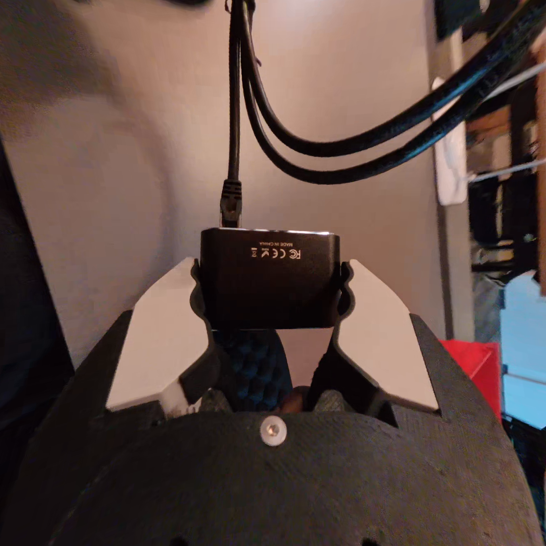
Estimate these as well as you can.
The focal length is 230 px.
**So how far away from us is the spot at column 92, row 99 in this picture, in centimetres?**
14.0 cm

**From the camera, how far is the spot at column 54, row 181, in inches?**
5.1 in

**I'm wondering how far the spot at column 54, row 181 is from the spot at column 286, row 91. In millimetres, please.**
212 mm

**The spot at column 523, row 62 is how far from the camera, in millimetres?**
1200 mm

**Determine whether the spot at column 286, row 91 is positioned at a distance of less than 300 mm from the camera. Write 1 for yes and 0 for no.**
1

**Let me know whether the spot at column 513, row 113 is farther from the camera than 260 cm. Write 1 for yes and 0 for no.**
0

